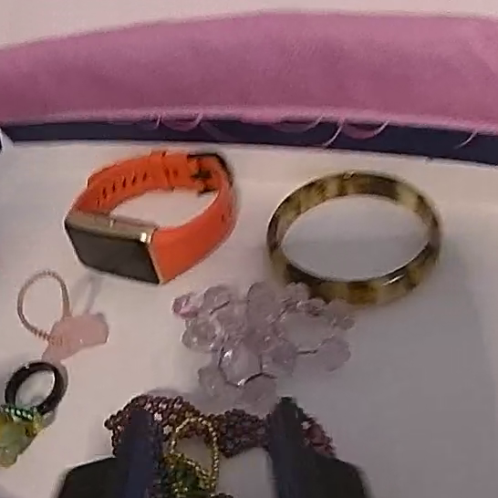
Let's figure out how wide the orange watch @ (140, 250) is.
63 millimeters

For this image, determine the depth of the orange watch @ (140, 250).
193 millimeters

